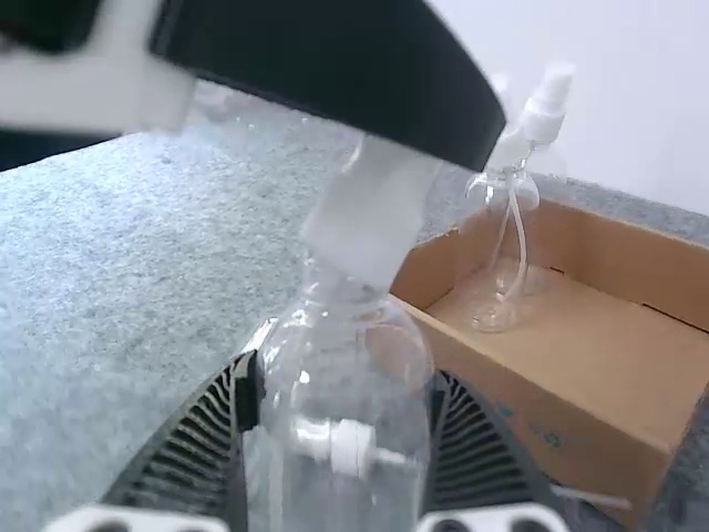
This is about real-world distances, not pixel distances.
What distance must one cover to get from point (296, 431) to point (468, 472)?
1.64 inches

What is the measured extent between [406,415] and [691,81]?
1.329ft

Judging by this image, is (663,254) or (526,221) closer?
(663,254)

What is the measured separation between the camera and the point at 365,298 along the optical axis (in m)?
0.109

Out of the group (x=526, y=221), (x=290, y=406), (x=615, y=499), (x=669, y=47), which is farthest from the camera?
(x=669, y=47)

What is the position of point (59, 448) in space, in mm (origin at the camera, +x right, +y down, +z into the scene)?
(-156, 92, 255)

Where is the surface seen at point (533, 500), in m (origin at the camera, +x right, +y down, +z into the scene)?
(0.026, 0.036, 0.077)

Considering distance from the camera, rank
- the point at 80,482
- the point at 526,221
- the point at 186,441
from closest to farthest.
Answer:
the point at 186,441 → the point at 80,482 → the point at 526,221

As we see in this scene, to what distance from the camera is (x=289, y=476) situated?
0.113 m

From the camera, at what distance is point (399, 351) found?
112 mm

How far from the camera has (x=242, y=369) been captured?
11.5cm

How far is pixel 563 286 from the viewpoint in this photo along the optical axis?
1.141ft

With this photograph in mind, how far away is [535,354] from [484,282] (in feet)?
0.231

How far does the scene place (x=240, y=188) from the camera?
497mm

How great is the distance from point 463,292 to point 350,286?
25.1 centimetres

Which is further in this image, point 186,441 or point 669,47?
point 669,47

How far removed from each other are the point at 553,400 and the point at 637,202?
1.037 ft

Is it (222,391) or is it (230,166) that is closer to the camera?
(222,391)

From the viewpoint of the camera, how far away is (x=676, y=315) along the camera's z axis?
305 millimetres

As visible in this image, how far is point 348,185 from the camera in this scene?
0.316 feet

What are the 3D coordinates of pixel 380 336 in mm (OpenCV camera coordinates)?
(3, 15, 111)

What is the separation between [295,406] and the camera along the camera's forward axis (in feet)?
0.362

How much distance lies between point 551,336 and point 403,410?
0.228 m
